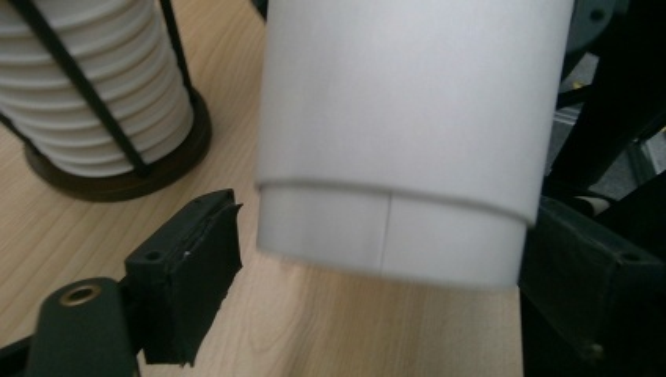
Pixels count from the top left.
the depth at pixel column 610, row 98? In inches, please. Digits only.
15.0
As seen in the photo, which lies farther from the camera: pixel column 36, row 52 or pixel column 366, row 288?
pixel column 366, row 288
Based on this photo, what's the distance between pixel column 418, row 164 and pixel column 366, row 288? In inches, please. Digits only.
5.0
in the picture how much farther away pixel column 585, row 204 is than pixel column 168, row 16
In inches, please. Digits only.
4.9
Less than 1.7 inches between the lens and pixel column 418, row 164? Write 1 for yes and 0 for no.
0
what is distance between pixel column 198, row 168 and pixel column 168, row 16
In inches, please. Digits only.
3.5
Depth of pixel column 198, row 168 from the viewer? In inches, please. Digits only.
8.6
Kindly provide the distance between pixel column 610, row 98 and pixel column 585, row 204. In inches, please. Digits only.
6.3
